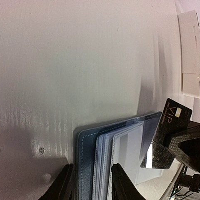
Prompt: Would the jaws have to travel up or down in the wrist-cam image to be aimed directly at the white box @ (190, 50)? Answer in a sentence.
Response: To point straight at the white box @ (190, 50), the robot's hand shifts in its camera picture up.

Prompt: Estimate the sideways and vertical offset of the blue cover @ (86, 154) from the gripper's line of sight. [centimeters] Answer in a sentence.
Response: The horizontal and vertical correction to target the blue cover @ (86, 154) is 0.4 centimetres left and 0.6 centimetres up.

Prompt: Distance between end-effector fingertips and the black credit card marked VIP @ (168, 131) in centimeters? Answer in a sentence.
Response: The Euclidean distance from the gripper fingertips to the black credit card marked VIP @ (168, 131) is 10.8 centimetres.

Prompt: Align with the white box @ (190, 50): left or right? Answer in a sentence.
Response: In the photo, the white box @ (190, 50) is found to the right of the gripper.

Prompt: If the end effector travels 40 centimetres straight along where it's pointed, does it stop short of the white box @ (190, 50)?
Response: No

Prompt: What is the remaining forward travel for the fingers to reach the blue cover @ (86, 154) in centimeters? Answer in a sentence.
Response: Only counting the approach direction, the blue cover @ (86, 154) is forward of the fingertip plane by 1.1 centimetres.

